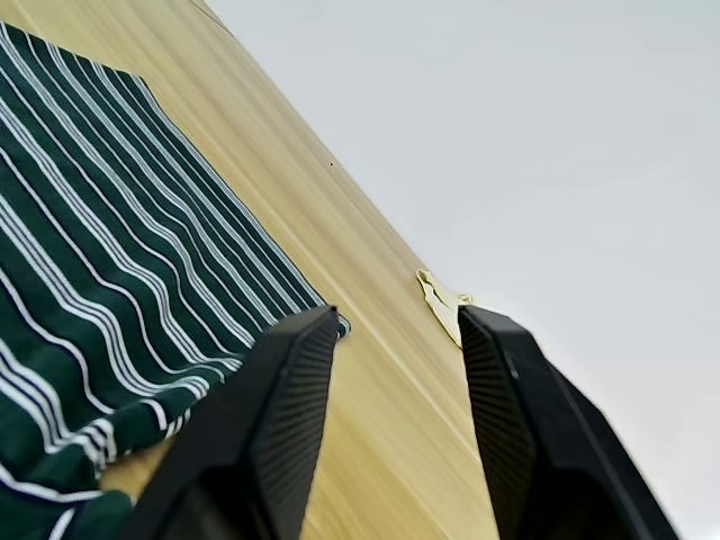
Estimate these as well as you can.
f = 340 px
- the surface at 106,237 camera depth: 17.8 cm
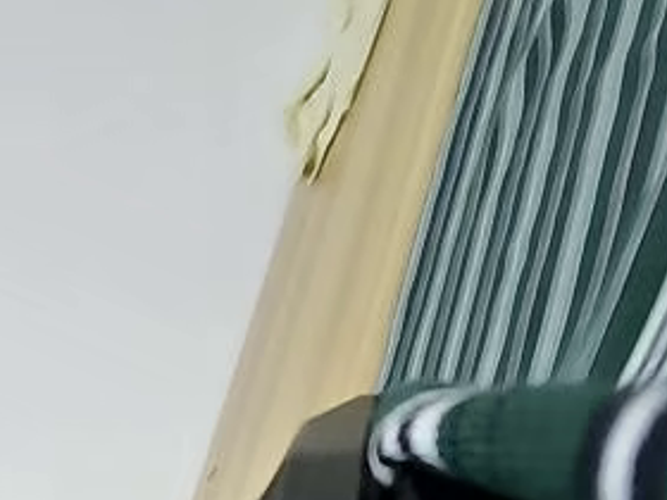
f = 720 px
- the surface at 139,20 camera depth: 68.5 cm
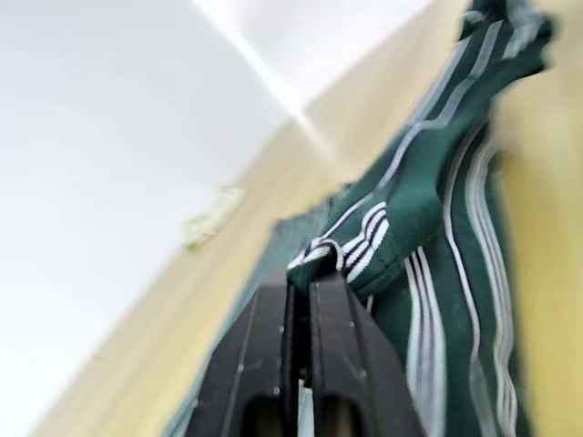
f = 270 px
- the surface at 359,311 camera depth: 6.8 cm
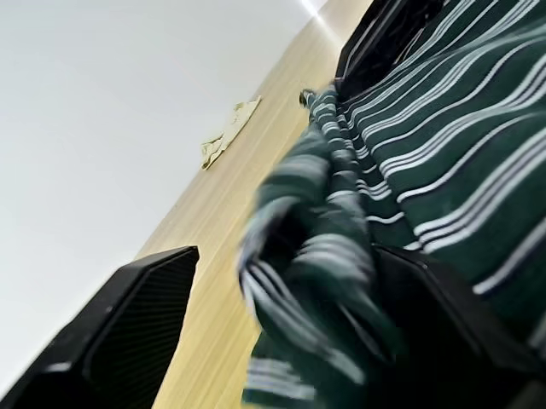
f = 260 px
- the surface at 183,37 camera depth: 63.6 cm
